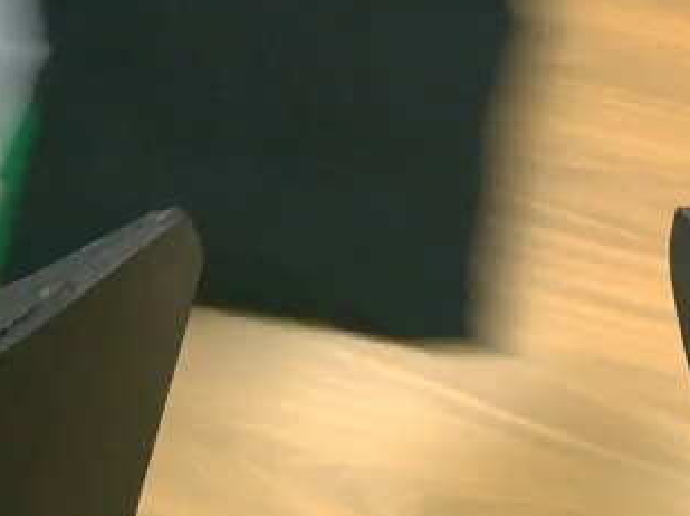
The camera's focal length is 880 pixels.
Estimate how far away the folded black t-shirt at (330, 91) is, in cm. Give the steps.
True size: about 24.6 cm
Endpoints: (48, 57), (493, 112)
Size in pixels = sqrt((493 - 48)^2 + (112 - 57)^2) = 448 px
Distance = focal length * true size / size in pixels = 880 * 24.6 / 448 = 48.3 cm
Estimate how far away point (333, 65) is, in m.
0.47
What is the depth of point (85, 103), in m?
0.47
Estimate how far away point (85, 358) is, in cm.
10.8
